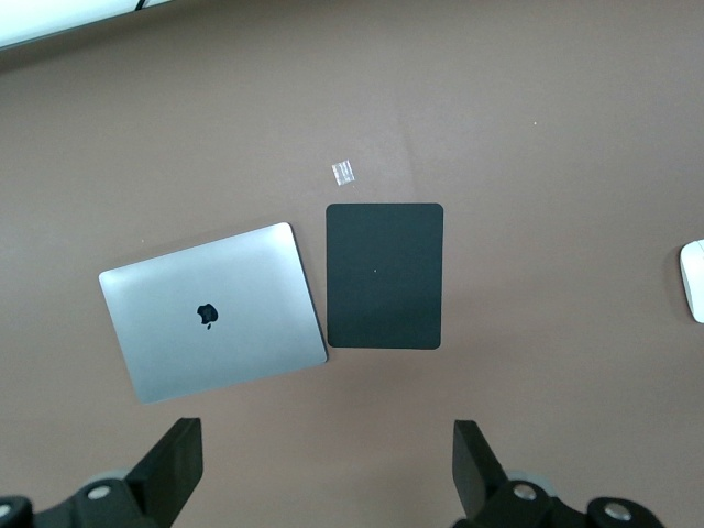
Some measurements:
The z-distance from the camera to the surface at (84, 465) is 67.8 centimeters.
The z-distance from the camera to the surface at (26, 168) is 62.1 centimeters.
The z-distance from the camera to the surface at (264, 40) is 56.8 centimeters.
